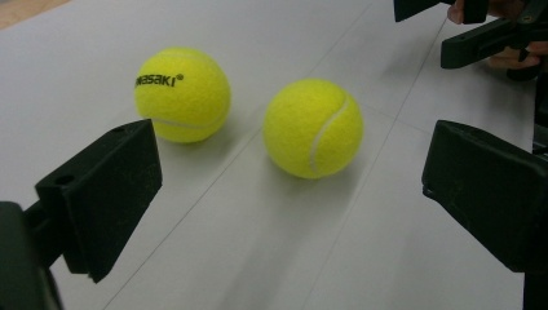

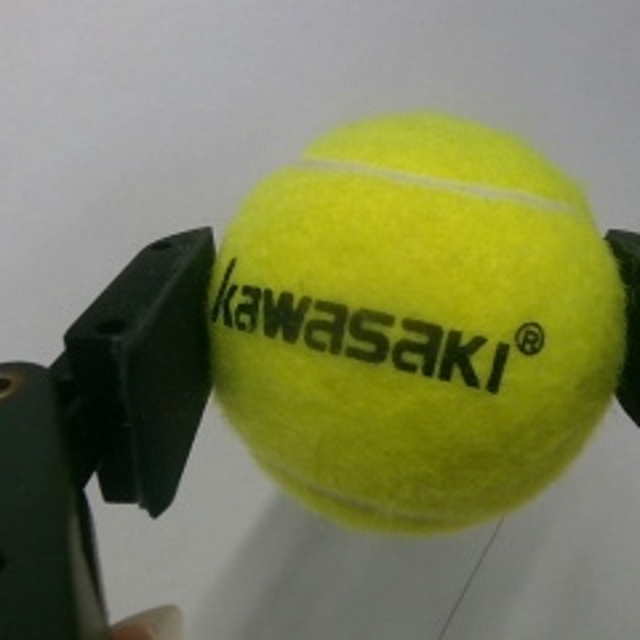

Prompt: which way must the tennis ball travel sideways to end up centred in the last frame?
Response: left

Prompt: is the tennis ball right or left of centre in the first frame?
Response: left

